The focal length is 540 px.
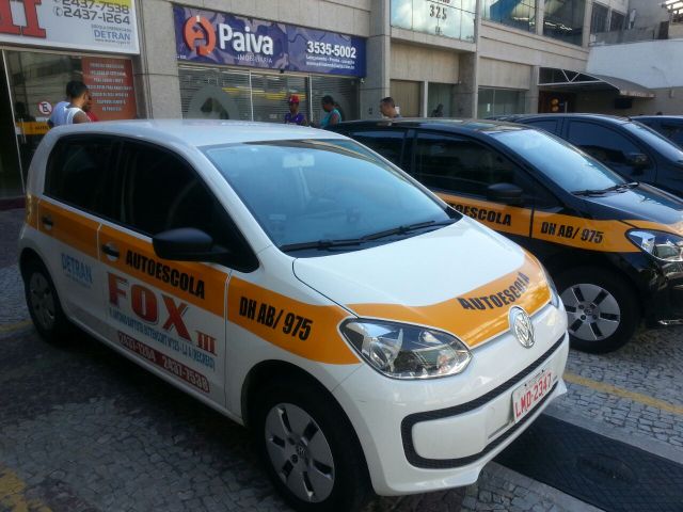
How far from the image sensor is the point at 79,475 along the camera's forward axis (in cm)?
268

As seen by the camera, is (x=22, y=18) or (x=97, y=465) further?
(x=22, y=18)

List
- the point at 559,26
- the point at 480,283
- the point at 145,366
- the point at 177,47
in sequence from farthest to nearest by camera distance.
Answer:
the point at 559,26 > the point at 177,47 > the point at 145,366 > the point at 480,283

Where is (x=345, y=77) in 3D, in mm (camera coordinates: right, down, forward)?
(105, -5012, 15250)

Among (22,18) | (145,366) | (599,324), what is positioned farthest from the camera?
(22,18)

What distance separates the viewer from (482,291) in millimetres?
2447

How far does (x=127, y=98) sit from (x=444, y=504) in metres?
9.80

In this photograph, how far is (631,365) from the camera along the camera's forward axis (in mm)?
3959

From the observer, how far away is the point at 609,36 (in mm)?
31531

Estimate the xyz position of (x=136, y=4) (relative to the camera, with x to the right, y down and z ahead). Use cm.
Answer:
(-373, -457, 988)

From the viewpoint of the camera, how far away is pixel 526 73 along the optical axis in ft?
81.0

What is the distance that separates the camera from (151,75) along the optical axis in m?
10.2

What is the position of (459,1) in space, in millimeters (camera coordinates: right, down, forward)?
(4008, -8650, 18484)

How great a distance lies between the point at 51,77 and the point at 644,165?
899 centimetres

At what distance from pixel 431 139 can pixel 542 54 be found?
932 inches

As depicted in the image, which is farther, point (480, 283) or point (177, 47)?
point (177, 47)

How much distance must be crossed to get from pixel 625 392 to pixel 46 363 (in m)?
3.97

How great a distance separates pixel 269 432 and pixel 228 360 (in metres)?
0.37

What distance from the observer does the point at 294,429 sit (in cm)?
229

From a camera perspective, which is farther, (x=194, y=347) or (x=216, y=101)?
(x=216, y=101)

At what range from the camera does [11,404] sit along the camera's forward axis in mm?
3318

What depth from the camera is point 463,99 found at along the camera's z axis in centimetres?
2019

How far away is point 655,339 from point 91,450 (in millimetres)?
4183
